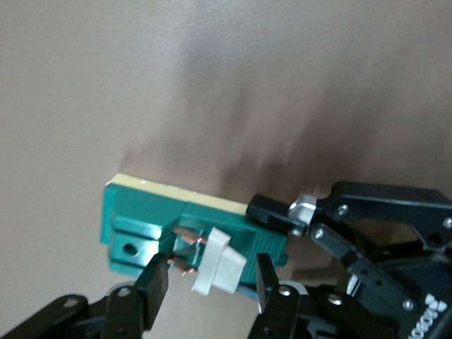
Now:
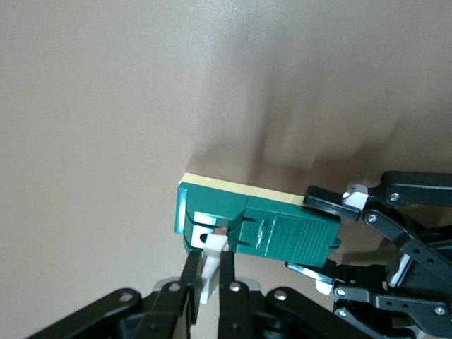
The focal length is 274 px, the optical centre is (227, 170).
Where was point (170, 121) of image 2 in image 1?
[100, 113]
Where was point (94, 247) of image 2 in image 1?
[10, 257]
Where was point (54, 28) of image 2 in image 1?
out of view
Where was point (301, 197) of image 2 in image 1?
[245, 206]
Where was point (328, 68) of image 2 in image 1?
[277, 64]
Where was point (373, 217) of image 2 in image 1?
[320, 232]
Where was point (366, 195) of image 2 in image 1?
[314, 208]
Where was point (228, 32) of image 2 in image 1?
[167, 14]
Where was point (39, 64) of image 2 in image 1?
out of view
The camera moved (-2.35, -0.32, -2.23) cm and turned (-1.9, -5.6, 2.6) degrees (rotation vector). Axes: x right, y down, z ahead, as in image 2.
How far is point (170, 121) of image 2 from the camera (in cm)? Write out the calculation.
Same point in image 1: (100, 113)
Lens distortion: small
Corrected for the turn = (100, 113) rotated by (1.9, 5.6, -2.6) degrees = (128, 111)
Parallax in x = 128 - 170 = -42 px
Pixels from centre = 128 - 227 = -99 px
Depth = (focal length * move right - pixels from centre * move ahead) / parallax = (274 * (-2.35) - (-99) * (-2.23)) / (-42) = (-643.9 - 220.77) / (-42) = -864.67 / (-42) = 20.6 cm
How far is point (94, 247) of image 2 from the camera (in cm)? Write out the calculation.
Same point in image 1: (10, 257)
Lens distortion: small
Corrected for the turn = (10, 257) rotated by (1.9, 5.6, -2.6) degrees = (56, 250)
Parallax in x = 56 - 94 = -38 px
Pixels from centre = 56 - 227 = -171 px
Depth = (focal length * move right - pixels from centre * move ahead) / parallax = (274 * (-2.35) - (-171) * (-2.23)) / (-38) = (-643.9 - 381.33) / (-38) = -1025.23 / (-38) = 27.0 cm
